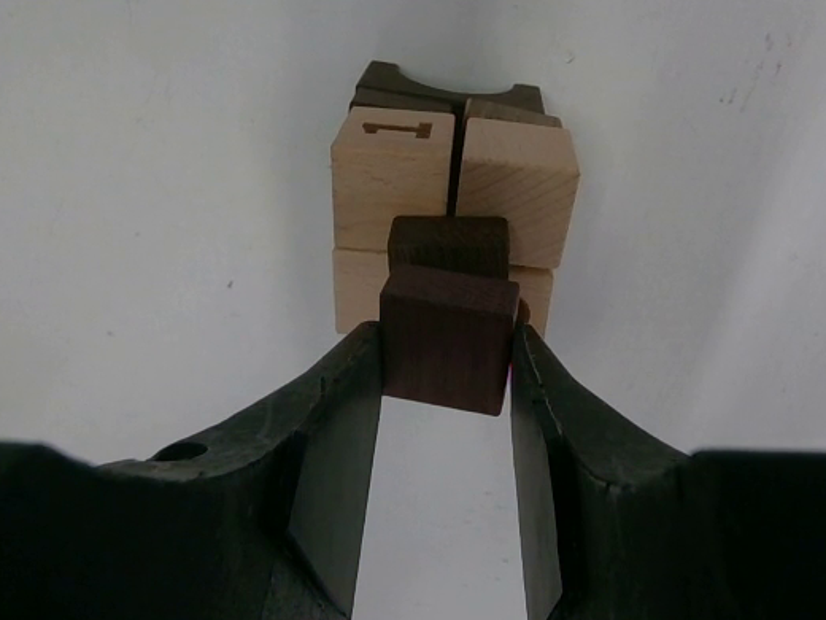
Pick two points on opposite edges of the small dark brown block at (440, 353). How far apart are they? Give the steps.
Real size ≈ 3.1 cm
Edges: (432, 403), (454, 274)
Size in pixels = √((454 - 432)² + (403 - 274)²) = 131 px
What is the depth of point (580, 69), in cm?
21.4
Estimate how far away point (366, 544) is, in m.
0.37
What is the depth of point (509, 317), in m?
0.13
